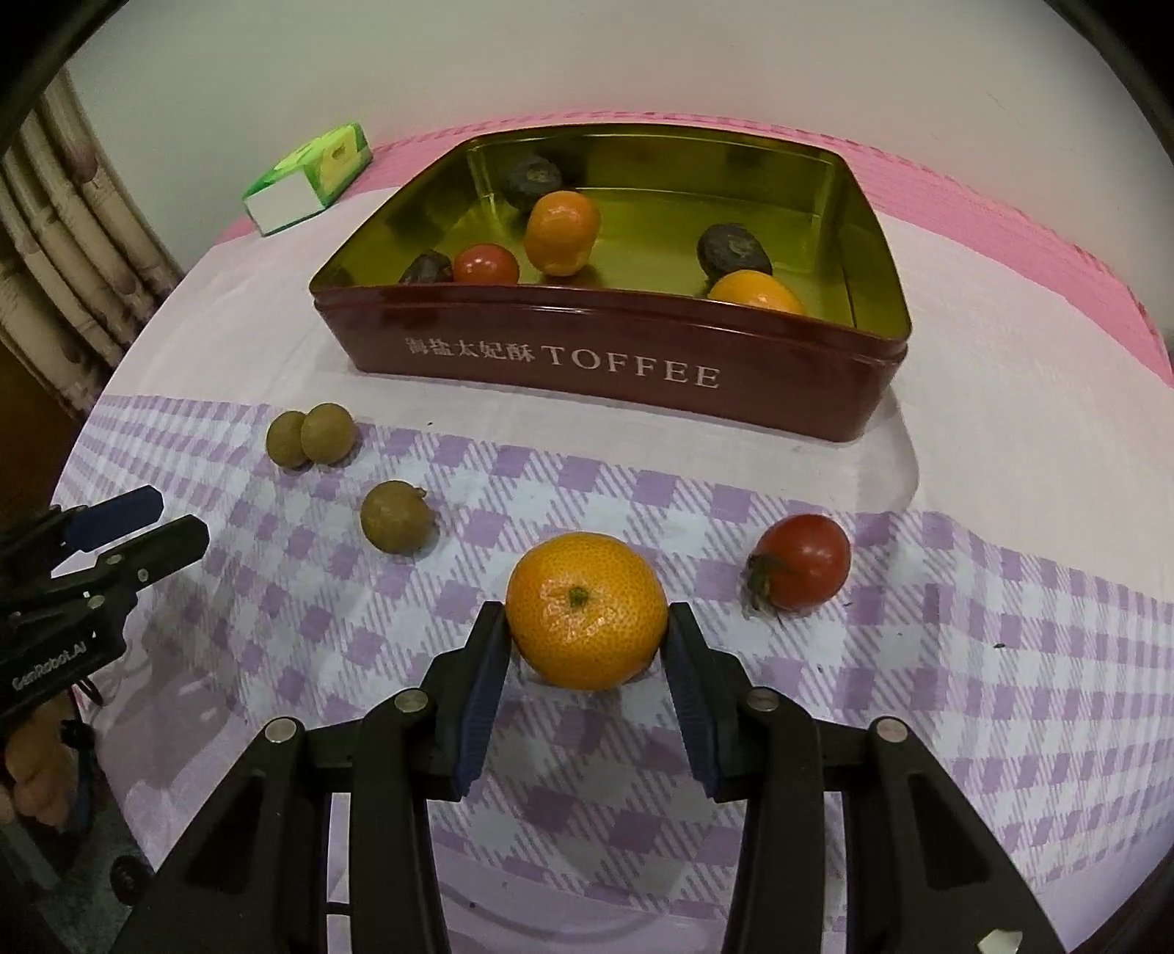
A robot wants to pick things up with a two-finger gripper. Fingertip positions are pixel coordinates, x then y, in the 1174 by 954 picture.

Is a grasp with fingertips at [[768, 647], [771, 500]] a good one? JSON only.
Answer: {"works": true}

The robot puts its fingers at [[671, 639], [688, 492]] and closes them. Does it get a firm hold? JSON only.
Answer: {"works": false, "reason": "misses"}

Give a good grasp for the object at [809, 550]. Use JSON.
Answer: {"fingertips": [[736, 514], [845, 632]]}

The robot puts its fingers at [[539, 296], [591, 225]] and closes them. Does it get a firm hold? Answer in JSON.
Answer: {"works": true}

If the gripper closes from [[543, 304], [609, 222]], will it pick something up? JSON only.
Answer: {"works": true}

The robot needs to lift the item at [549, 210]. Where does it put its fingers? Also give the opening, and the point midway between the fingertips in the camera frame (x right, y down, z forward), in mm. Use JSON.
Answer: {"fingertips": [[509, 269], [626, 247]], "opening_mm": 57, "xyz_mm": [-8, -116, 196]}

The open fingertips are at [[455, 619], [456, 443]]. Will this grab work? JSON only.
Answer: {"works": false, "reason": "slips"}

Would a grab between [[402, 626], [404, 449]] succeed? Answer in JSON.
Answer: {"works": true}

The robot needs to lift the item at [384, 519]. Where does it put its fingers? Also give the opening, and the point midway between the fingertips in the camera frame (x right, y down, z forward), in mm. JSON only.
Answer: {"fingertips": [[368, 579], [449, 476]], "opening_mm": 46, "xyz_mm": [-61, 10, 147]}

